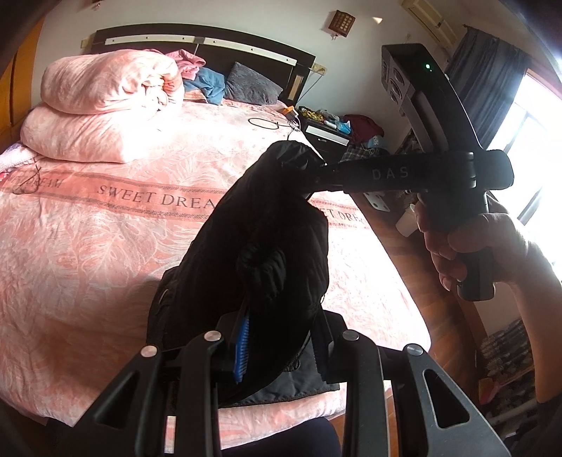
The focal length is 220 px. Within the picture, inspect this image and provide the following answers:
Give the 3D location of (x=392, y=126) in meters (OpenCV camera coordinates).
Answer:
(1.361, -1.373, 2.113)

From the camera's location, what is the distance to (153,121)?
650 millimetres

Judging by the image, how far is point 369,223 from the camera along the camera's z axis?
177.9cm

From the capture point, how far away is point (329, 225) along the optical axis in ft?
2.284

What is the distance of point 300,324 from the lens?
0.088 metres

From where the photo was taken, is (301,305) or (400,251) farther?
(400,251)

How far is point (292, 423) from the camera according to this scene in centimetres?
26.9

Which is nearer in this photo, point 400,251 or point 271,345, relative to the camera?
point 271,345

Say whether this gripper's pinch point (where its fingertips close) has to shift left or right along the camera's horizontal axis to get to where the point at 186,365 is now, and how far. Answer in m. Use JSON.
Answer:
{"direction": "left", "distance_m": 0.031}

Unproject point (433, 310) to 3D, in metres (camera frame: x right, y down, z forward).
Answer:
(1.245, 0.579, 1.354)

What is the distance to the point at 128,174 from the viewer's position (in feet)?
1.688

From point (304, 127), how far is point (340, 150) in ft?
1.524

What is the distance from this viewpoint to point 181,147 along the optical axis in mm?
702

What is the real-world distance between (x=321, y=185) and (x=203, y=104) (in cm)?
136.7

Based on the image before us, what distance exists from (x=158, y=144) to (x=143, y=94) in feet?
0.704

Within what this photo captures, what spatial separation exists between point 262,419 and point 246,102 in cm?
162.7

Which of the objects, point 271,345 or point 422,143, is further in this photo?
point 422,143

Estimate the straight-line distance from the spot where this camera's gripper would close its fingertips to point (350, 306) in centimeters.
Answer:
43.2

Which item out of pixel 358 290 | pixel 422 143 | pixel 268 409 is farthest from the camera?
pixel 358 290

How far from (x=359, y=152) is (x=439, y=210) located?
2181 millimetres

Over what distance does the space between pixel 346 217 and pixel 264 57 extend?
4.979 feet

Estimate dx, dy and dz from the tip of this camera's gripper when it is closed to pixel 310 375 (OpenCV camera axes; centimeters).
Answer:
(4.9, 18.8, 16.8)

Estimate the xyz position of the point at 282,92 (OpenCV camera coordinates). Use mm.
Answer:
(19, -1264, 1553)

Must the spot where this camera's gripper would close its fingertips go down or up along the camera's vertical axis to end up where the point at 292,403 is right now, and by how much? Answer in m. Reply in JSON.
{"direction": "down", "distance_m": 0.249}

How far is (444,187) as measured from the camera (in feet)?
0.298

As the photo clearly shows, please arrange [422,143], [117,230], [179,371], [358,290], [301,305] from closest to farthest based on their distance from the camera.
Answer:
[179,371], [301,305], [422,143], [117,230], [358,290]

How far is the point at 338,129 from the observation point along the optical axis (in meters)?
1.725
